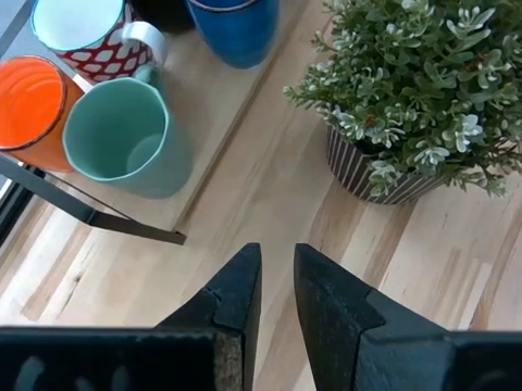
[request] Pulled directly away from the camera, would the teal-green mug near (127,148) lead the way ahead of the potted plant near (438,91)?
[reply] yes
[request] A gripper starting at the camera moves straight at a fixed speed. Which of the potted plant or the teal-green mug near (127,148) takes more time to reach?
[reply] the teal-green mug
[request] Which of the image's two halves, left or right, should you print if you want the orange mug near (27,93) in the print?
[reply] left
[request] If a finger tracing straight across the picture must touch the potted plant before the orange mug near (27,93), does it start from the left or right?
[reply] right
[request] If tape were laid horizontally from the left edge of the picture, which would it reach using less tape, the potted plant or the teal-green mug near (127,148)?
[reply] the teal-green mug
[request] Zoomed in at the bottom of this image and scrolling up, which of the red-patterned white mug near (96,34) or the teal-green mug near (127,148) comes into view first?
[reply] the teal-green mug
